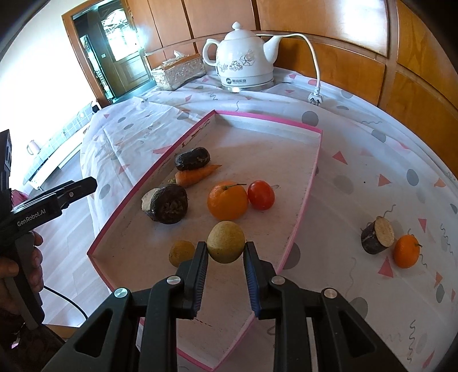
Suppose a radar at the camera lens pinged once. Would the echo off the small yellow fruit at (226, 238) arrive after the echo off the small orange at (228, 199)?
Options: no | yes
no
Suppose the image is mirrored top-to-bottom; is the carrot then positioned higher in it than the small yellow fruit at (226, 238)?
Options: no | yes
no
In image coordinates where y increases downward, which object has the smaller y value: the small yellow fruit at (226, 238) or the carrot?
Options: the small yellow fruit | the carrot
the carrot
